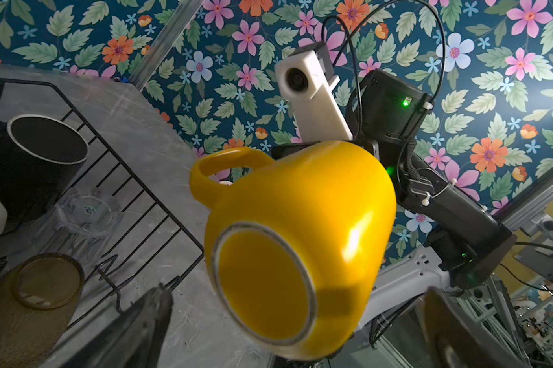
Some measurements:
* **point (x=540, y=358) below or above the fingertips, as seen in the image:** Below.
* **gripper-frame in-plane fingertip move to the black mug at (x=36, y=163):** Left: 28 cm; down: 5 cm.
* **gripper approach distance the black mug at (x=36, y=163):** 19 cm.
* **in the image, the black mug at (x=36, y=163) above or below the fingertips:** Above.
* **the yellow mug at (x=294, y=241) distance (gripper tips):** 2 cm.
